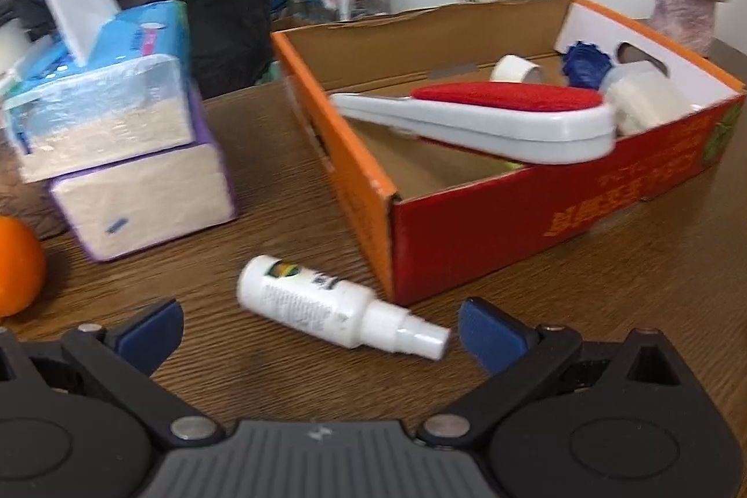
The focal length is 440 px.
Q: Give the depth of the white spray bottle relative to the camera. Answer in inches. A rough figure will do. Just the number.
A: 7
Q: To grasp the white spray bottle, what opening width is needed, in inches? A rough figure will do. Just the number.
A: 1
